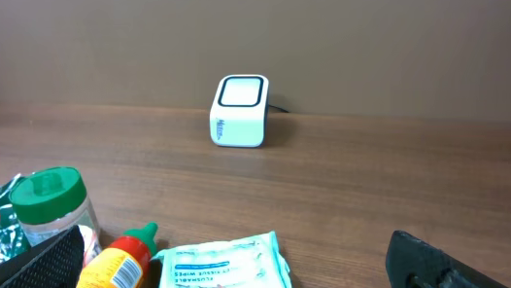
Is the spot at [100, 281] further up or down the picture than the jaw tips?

down

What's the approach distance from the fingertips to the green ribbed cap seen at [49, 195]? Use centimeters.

17.3 cm

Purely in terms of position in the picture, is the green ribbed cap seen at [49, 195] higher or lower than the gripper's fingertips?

higher

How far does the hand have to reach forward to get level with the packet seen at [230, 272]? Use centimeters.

12.6 cm

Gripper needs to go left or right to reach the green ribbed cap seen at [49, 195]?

left

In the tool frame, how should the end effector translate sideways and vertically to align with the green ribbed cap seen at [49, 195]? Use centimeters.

17.9 cm left; 10.9 cm down

